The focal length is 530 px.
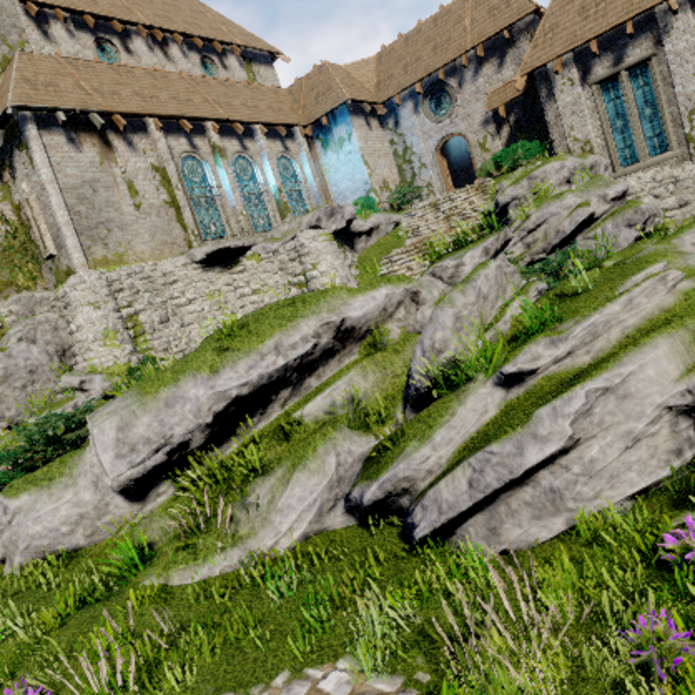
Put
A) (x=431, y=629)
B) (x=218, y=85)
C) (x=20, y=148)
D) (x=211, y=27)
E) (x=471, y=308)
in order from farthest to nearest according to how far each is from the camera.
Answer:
(x=211, y=27) > (x=218, y=85) > (x=20, y=148) > (x=471, y=308) > (x=431, y=629)

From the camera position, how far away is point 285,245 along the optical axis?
21082 millimetres

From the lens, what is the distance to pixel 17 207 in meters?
19.9

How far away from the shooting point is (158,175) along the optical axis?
2174cm

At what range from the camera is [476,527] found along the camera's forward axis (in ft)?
22.4

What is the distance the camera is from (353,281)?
20397 mm

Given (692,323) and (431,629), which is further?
(692,323)

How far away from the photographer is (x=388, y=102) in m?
29.4

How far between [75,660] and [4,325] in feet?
50.4

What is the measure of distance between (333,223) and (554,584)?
1765cm

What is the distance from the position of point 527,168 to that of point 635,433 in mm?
15666

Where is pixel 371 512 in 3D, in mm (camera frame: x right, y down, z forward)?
(363, 2565, 8224)

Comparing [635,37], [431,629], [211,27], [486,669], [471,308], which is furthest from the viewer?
[211,27]

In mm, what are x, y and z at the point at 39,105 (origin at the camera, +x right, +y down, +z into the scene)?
(-10466, -8192, 17977)

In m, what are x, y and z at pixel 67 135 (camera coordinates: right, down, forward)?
(-10.11, -7.63, 19.12)

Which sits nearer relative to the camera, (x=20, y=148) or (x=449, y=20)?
(x=20, y=148)

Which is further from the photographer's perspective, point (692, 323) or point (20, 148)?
point (20, 148)

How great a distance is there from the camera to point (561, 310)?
7.94 meters

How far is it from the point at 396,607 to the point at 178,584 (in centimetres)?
391

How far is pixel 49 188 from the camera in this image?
18.2 m

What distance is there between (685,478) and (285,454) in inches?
234

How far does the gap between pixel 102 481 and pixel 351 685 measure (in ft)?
21.6

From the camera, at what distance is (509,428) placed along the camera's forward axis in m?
6.36
